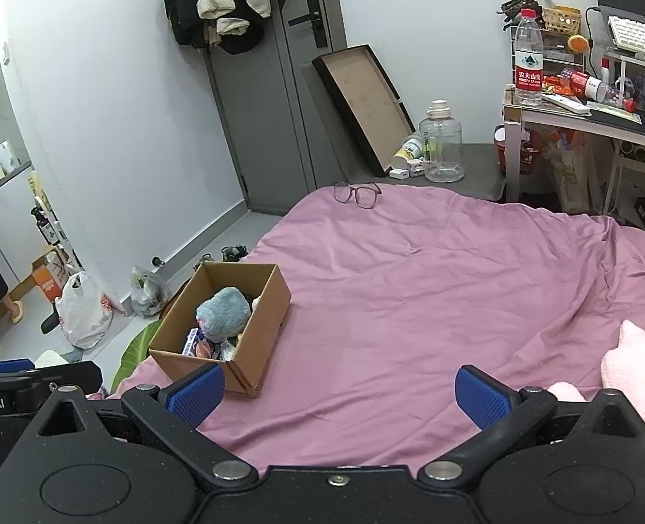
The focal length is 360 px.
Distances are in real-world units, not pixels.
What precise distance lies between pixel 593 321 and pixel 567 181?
643mm

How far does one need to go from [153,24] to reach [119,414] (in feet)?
5.849

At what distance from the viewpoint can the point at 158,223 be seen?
158.6cm

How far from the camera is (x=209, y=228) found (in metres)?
1.828

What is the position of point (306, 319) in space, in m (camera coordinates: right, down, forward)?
(-0.027, 0.096, 0.598)

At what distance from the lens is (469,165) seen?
1019 mm

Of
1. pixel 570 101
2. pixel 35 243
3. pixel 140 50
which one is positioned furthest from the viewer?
pixel 35 243

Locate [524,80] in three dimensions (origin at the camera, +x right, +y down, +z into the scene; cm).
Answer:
(42.2, -39.3, 61.2)

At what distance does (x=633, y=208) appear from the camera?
874 mm

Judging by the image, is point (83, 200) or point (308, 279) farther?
point (83, 200)

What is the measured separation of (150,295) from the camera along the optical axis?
1385 mm

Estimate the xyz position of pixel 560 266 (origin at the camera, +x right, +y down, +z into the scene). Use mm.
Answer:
(426, 3, 547)

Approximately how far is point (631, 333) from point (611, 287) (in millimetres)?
163

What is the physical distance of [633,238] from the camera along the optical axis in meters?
0.531

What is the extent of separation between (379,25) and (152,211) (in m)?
1.251

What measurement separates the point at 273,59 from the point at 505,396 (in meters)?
1.618

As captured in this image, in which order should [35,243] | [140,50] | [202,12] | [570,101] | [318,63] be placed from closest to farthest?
[570,101]
[318,63]
[202,12]
[140,50]
[35,243]

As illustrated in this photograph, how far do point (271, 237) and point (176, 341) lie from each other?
357mm

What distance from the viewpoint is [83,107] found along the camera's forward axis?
1128mm

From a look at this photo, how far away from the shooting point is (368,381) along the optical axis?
0.467 metres

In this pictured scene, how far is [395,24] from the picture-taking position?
105.5cm

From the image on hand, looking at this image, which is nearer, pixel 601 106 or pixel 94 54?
pixel 601 106
